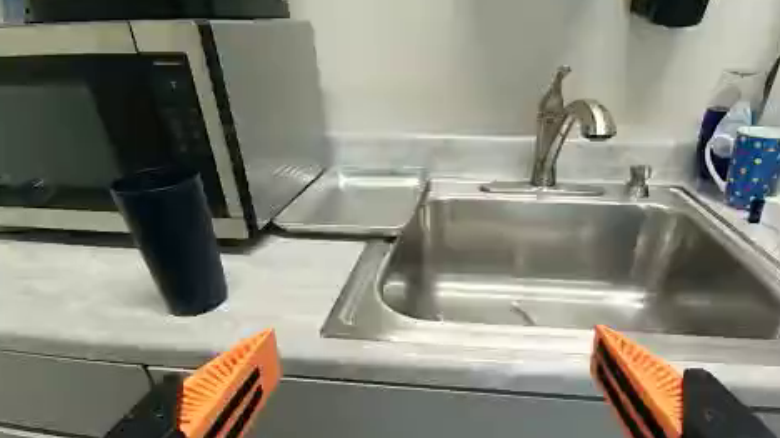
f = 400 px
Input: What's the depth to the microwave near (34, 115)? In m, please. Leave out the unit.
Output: 0.535
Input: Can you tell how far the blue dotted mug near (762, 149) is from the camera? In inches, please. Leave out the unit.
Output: 27.0
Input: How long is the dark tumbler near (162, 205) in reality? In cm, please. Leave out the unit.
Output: 17.8
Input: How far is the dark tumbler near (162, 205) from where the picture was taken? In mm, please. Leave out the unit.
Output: 414
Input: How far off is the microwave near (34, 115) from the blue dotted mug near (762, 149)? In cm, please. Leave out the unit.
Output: 113.2
